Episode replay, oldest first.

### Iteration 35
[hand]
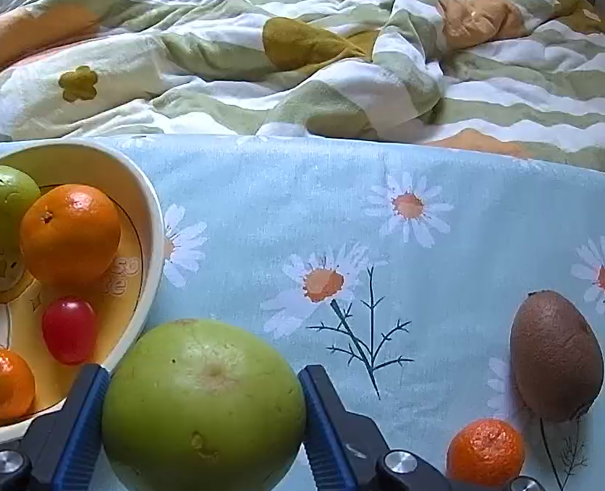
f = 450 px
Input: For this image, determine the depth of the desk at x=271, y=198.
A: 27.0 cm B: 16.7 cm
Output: A
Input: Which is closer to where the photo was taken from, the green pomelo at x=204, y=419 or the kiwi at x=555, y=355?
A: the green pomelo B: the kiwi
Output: A
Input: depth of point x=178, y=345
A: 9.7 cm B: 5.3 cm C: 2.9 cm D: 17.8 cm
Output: A
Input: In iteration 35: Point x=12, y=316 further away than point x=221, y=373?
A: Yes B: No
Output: A
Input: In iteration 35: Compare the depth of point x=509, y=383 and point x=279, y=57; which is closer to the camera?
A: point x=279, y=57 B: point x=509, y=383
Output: B

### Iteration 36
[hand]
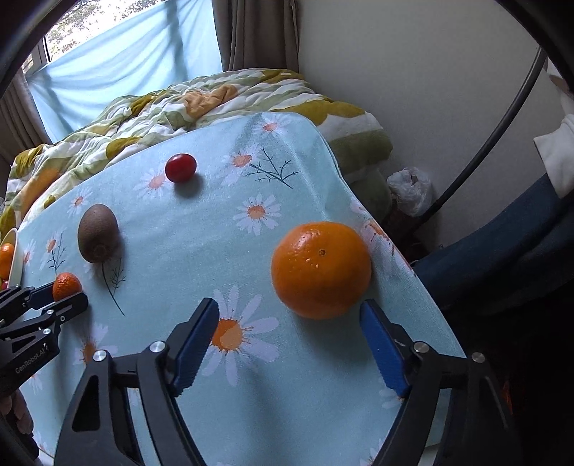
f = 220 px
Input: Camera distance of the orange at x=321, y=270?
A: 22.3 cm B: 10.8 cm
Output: B
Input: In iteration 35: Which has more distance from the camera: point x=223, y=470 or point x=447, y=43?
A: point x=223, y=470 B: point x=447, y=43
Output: B

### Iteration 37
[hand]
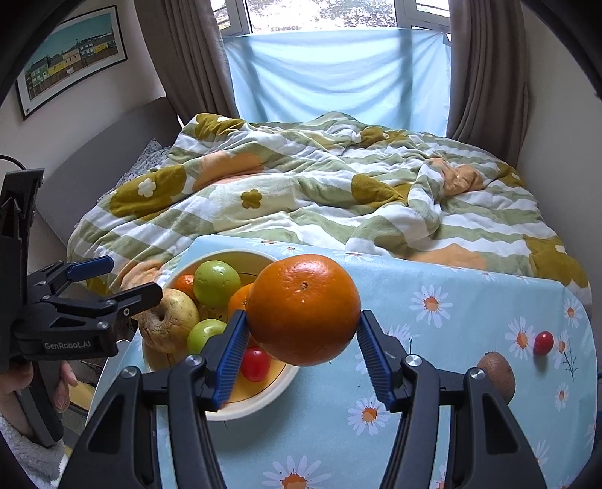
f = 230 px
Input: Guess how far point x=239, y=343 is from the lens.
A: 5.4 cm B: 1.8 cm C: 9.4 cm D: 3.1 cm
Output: C
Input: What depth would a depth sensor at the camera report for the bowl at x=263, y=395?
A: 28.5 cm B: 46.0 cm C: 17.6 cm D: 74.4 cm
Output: C

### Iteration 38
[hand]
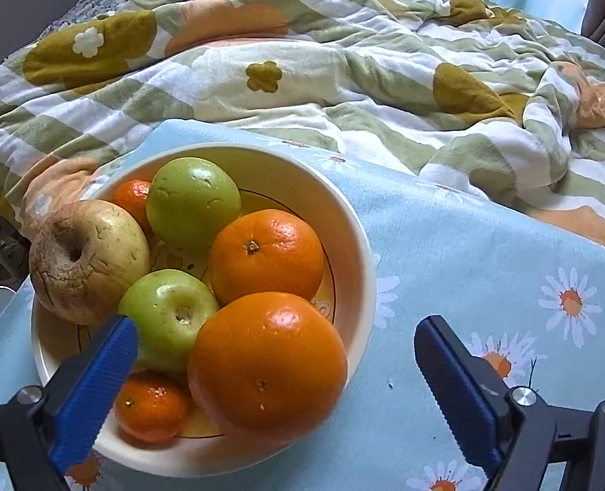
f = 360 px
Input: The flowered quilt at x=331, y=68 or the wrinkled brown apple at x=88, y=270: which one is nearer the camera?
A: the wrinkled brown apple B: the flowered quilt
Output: A

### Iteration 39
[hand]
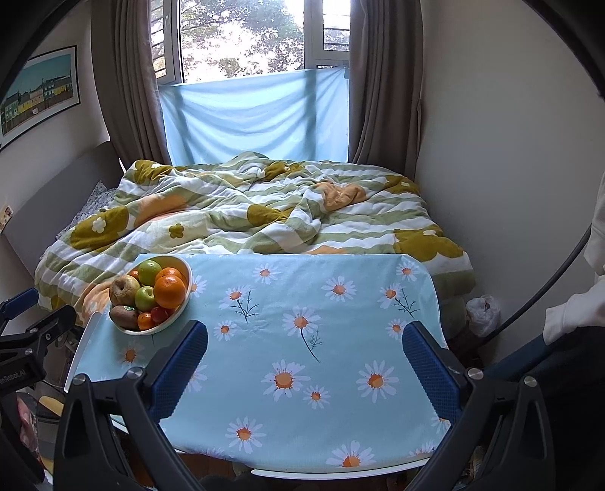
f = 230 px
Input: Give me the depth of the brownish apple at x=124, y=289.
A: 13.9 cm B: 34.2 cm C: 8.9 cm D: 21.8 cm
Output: B
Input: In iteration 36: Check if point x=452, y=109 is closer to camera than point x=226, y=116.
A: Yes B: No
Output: A
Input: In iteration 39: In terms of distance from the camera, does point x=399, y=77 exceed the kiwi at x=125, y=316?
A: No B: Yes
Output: B
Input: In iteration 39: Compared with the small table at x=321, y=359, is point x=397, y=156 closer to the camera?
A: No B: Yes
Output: A
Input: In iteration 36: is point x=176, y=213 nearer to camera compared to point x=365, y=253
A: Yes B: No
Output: B
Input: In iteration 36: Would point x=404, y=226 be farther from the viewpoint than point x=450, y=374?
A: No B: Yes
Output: B
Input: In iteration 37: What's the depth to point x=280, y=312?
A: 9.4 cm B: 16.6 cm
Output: A
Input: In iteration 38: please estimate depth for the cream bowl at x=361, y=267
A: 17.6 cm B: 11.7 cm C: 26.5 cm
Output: A
